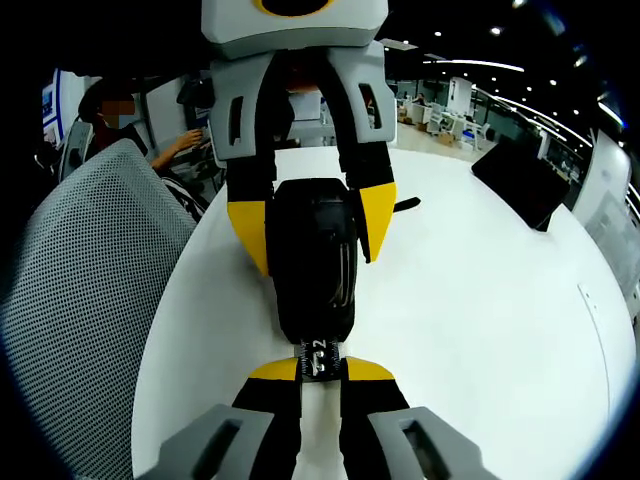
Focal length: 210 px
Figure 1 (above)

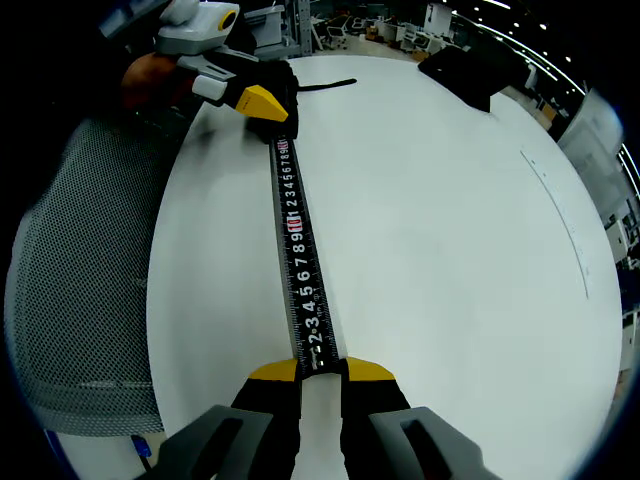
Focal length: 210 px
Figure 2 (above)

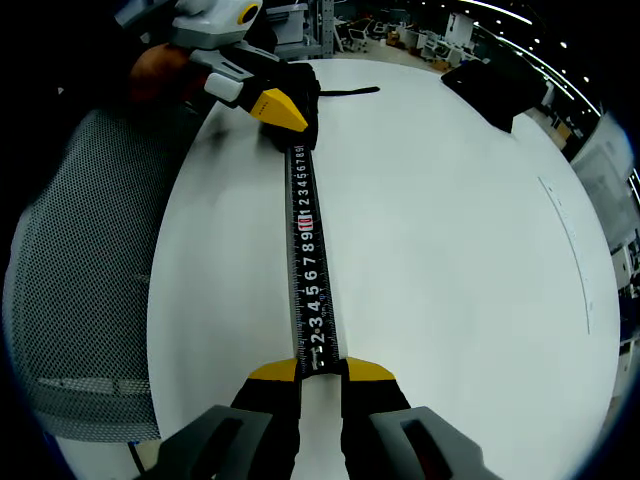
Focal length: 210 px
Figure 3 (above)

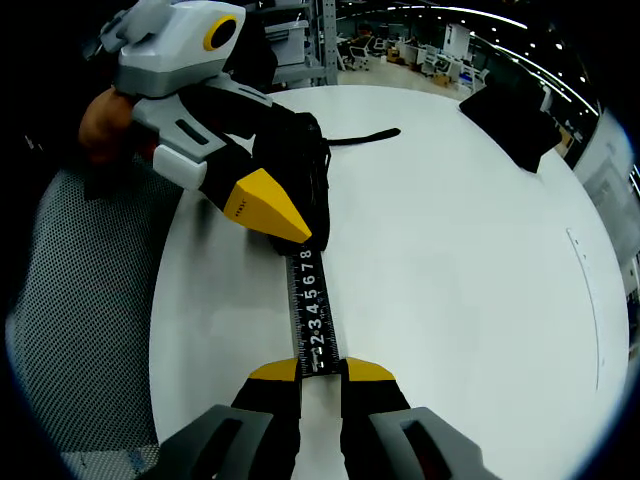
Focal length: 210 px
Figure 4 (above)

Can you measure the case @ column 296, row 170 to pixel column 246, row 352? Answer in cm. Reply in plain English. The actual distance between the case @ column 296, row 170 and pixel column 246, row 352 is close to 12.6 cm.
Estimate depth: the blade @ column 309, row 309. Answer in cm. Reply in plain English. The distance from the camera to the blade @ column 309, row 309 is 12.3 cm.
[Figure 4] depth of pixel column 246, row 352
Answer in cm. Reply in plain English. From where the picture was taken, pixel column 246, row 352 is about 13.0 cm away.
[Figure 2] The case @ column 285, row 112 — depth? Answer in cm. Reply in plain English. From the lens, the case @ column 285, row 112 is about 17.2 cm away.
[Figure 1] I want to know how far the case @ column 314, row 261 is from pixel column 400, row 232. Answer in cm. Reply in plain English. The actual distance between the case @ column 314, row 261 and pixel column 400, row 232 is close to 14.8 cm.
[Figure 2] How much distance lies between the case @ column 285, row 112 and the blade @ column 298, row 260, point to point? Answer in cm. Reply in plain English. From the case @ column 285, row 112 to the blade @ column 298, row 260 it is 14.8 cm.
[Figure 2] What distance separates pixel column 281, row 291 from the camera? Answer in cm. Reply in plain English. The distance from the camera to pixel column 281, row 291 is 14.3 cm.
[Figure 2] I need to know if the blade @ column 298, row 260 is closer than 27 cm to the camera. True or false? true
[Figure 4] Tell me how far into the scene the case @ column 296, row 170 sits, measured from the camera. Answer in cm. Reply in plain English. Relative to the camera, the case @ column 296, row 170 sits at a depth of 12.5 cm.
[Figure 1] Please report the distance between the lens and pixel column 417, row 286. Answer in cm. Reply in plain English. The z-distance from the camera to pixel column 417, row 286 is 16.7 cm.
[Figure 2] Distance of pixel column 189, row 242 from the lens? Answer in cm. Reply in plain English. The depth of pixel column 189, row 242 is 16.1 cm.
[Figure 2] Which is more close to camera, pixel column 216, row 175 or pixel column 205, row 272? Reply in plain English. Of the two, pixel column 216, row 175 and pixel column 205, row 272, the one nearest the camera is pixel column 205, row 272.
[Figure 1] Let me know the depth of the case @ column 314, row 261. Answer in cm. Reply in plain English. The depth at the case @ column 314, row 261 is 10.4 cm.
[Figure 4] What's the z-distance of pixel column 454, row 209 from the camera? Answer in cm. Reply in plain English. In camera coordinates, pixel column 454, row 209 has a depth of 17.8 cm.
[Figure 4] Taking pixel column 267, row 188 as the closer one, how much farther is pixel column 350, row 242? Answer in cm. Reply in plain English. Taking pixel column 267, row 188 as the reference, pixel column 350, row 242 is farther away by 5.9 cm.
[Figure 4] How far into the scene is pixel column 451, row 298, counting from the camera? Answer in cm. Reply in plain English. The range from the camera to pixel column 451, row 298 is 13.7 cm.
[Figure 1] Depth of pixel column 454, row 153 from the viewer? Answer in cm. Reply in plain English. The distance from the camera to pixel column 454, row 153 comes out to 261.0 cm.
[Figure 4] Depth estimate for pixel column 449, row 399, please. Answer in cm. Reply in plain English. Seen from the camera, pixel column 449, row 399 lies at a depth of 10.3 cm.
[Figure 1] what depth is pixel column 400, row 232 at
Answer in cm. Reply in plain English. From where the picture was taken, pixel column 400, row 232 is about 21.8 cm away.
